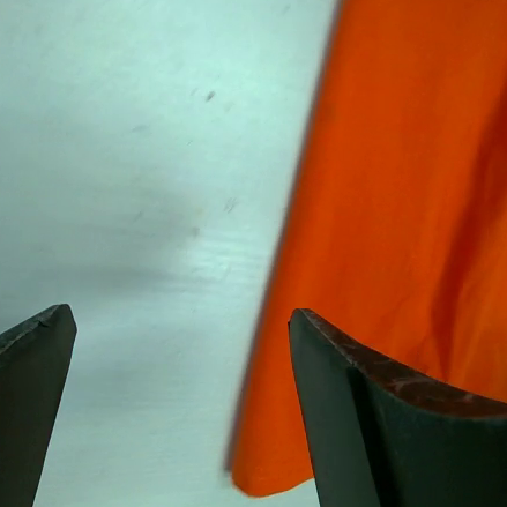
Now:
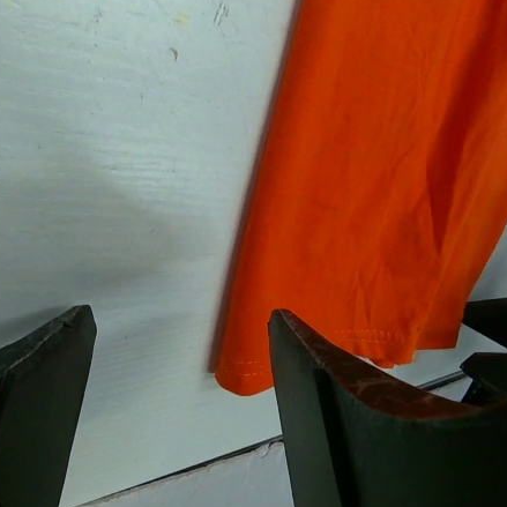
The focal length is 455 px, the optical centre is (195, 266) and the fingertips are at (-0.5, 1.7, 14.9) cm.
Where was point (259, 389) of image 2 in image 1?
[272, 491]
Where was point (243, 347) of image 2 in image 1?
[257, 450]
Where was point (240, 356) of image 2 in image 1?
[255, 458]
